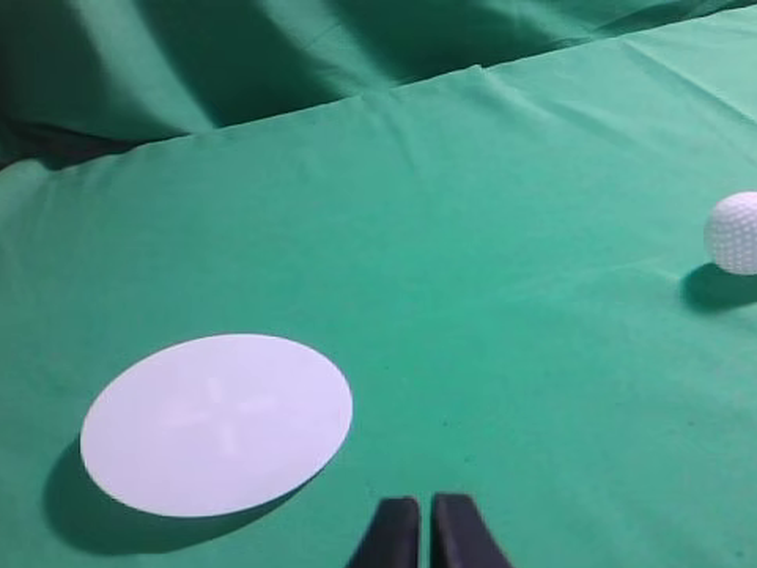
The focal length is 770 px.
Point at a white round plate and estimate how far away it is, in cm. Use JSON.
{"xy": [219, 424], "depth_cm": 34.4}
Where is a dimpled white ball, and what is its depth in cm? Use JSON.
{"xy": [751, 228], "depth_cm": 35.6}
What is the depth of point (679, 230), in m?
0.424
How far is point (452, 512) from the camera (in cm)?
11.0
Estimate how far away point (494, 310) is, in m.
0.392
